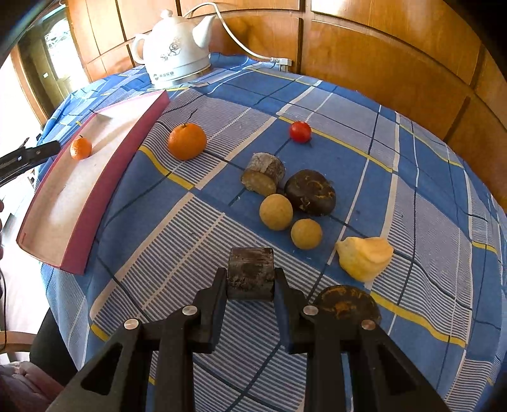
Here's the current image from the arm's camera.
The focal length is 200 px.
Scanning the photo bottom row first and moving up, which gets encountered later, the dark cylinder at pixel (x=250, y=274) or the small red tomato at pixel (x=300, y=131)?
the small red tomato
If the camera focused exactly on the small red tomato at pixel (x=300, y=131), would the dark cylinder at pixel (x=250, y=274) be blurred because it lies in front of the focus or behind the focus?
in front of the focus
